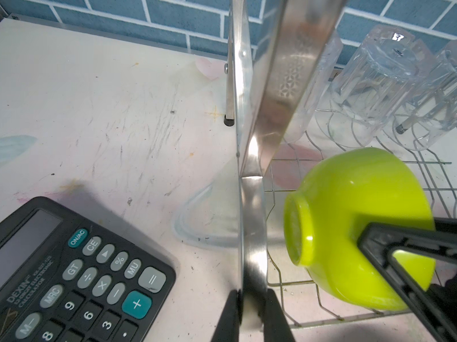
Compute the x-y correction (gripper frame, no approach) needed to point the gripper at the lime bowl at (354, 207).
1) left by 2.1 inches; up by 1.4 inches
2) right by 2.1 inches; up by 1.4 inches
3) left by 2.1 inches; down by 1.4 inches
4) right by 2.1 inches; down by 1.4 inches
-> 2)
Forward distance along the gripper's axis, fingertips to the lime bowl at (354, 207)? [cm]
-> 1.9 centimetres
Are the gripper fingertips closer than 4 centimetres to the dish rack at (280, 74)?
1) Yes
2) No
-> 2)
